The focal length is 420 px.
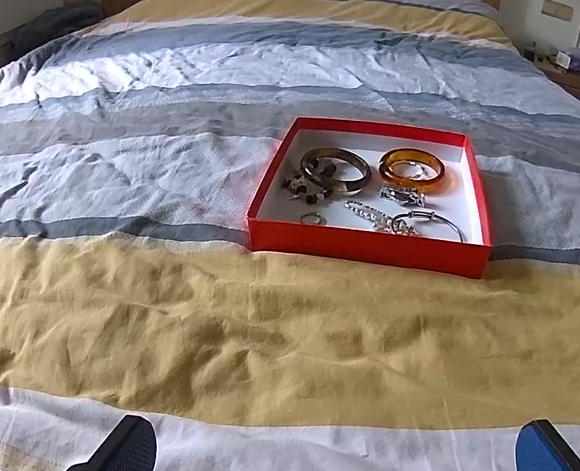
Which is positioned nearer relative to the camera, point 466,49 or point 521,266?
point 521,266

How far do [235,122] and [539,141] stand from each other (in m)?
0.460

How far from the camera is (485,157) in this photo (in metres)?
0.502

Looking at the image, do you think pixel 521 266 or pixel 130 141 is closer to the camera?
pixel 521 266

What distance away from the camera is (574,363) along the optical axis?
25.6cm

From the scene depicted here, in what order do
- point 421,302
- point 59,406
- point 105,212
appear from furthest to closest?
point 105,212, point 421,302, point 59,406

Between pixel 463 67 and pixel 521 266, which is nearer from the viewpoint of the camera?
pixel 521 266

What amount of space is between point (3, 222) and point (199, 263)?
272mm

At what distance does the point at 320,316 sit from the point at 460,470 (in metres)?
0.148

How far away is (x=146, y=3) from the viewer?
1.439 meters

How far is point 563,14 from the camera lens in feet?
5.177

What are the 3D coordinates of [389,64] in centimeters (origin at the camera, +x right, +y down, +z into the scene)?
(20.7, -38.2, 86.6)

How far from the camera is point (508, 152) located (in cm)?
51.6

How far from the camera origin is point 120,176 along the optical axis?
476 millimetres

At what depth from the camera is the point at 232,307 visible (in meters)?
0.318

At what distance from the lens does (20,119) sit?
2.312 feet

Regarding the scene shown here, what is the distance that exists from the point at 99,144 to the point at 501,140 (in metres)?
0.568

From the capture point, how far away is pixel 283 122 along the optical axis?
22.93 inches

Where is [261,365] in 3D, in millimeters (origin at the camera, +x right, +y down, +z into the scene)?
(-20, 87, 276)

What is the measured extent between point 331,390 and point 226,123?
428 mm

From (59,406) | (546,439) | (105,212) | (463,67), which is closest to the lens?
(546,439)

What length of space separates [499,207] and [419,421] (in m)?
0.270

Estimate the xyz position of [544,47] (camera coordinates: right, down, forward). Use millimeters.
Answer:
(1222, -1002, 1706)
